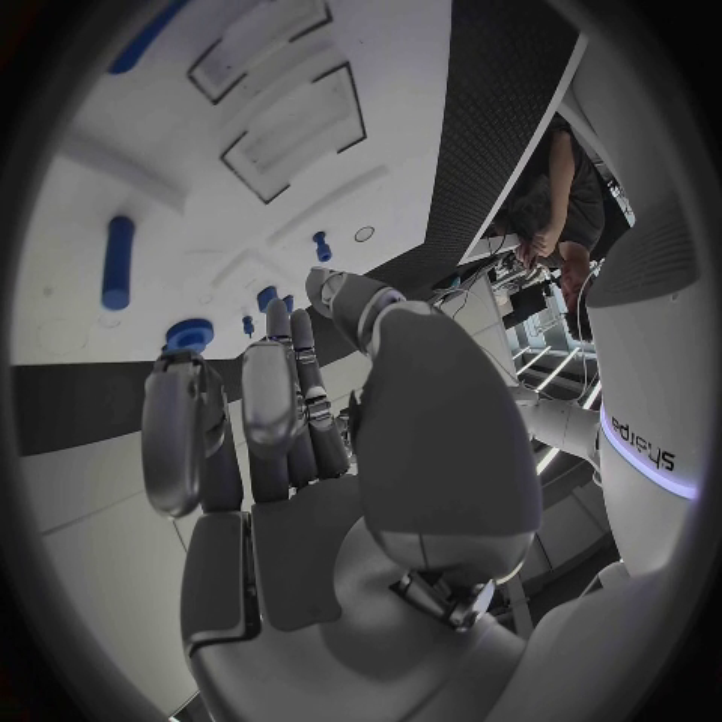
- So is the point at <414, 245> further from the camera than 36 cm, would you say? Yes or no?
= no
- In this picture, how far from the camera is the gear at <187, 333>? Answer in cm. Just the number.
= 18.0
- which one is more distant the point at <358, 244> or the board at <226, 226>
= point at <358, 244>
